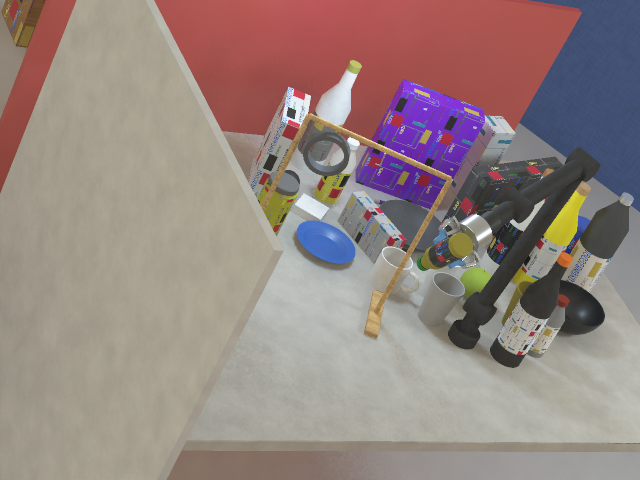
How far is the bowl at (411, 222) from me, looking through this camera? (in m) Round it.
4.5 metres.

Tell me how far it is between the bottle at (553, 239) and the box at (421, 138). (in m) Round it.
0.4 metres.

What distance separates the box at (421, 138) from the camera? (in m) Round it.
4.5 metres.

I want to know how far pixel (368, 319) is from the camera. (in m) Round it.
4.2 metres.

